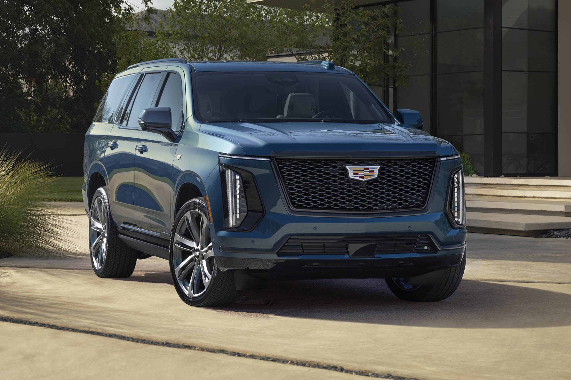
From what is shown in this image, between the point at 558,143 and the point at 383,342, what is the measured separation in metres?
21.2

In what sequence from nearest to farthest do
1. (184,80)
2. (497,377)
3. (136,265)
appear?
(497,377)
(184,80)
(136,265)

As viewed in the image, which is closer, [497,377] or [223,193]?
[497,377]

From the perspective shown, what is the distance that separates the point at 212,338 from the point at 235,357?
579 mm

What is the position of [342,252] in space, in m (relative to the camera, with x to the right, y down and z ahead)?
(0.41, 0.45, 6.16)

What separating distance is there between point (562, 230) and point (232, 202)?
8.27 meters

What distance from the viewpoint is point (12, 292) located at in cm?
736

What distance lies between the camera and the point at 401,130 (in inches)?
277

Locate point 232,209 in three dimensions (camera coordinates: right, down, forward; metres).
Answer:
(-0.38, 0.14, 6.16)

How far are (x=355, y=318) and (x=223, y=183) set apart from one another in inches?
55.4

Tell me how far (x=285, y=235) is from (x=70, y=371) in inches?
77.3

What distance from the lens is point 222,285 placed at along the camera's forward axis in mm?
6402

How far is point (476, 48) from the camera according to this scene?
2516 centimetres

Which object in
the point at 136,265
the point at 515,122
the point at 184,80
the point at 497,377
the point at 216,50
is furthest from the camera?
the point at 216,50

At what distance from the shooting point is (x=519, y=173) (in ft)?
81.9

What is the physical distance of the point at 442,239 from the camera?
6422 mm

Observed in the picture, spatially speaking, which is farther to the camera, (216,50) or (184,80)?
(216,50)

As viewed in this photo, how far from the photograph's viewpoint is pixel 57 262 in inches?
380

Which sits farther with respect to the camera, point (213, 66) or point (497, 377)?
point (213, 66)

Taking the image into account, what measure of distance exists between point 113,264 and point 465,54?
18960 millimetres

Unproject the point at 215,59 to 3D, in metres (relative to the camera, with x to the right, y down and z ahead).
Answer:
(-3.44, -6.43, 41.78)

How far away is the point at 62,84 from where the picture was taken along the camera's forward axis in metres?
50.1

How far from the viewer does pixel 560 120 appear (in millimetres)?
25125
